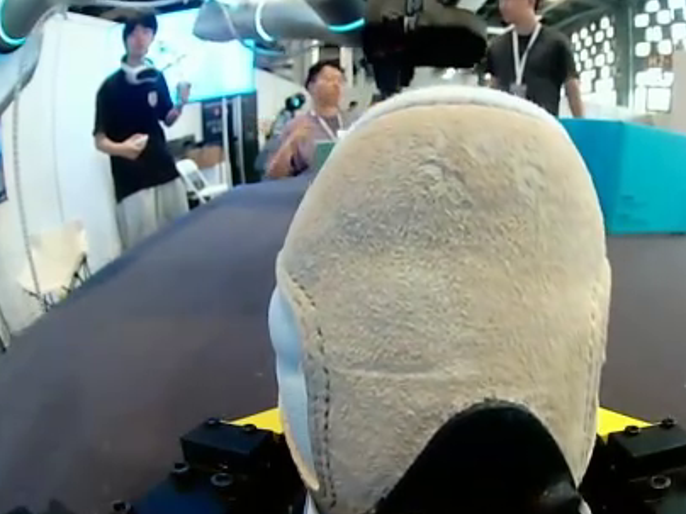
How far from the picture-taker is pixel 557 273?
5.4cm

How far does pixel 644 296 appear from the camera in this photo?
7.83 inches

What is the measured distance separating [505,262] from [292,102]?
4.528m

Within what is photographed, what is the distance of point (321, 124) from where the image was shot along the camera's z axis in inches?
66.66

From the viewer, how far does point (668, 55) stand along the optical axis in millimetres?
2920

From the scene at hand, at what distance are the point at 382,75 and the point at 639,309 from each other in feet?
0.965

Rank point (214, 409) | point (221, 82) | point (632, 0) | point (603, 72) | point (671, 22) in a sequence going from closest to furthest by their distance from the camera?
point (214, 409)
point (221, 82)
point (671, 22)
point (632, 0)
point (603, 72)

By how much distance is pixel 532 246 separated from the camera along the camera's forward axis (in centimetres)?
5.5

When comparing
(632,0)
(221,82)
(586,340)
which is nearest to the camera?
(586,340)

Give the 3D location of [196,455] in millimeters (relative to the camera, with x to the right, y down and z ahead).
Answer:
(-40, 46, 73)

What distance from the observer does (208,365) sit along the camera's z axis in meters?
0.196

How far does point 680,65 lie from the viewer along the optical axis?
276.4cm

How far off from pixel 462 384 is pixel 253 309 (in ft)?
0.725

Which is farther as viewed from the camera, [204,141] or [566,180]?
[204,141]

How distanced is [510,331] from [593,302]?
0.020 meters

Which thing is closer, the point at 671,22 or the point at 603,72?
the point at 671,22

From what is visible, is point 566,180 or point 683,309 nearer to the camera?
point 566,180

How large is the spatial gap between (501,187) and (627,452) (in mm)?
64

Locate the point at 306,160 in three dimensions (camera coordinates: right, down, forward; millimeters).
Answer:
(-191, -462, 1689)

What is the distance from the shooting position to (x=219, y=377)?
0.606 feet

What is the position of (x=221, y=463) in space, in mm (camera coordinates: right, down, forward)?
(-32, 47, 72)

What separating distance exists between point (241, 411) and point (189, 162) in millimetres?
3878

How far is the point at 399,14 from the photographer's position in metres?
0.247
